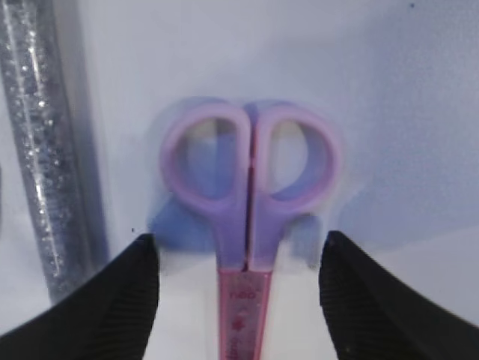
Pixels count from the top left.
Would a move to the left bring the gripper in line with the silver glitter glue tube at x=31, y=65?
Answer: yes
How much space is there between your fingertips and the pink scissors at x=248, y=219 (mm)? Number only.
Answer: 11
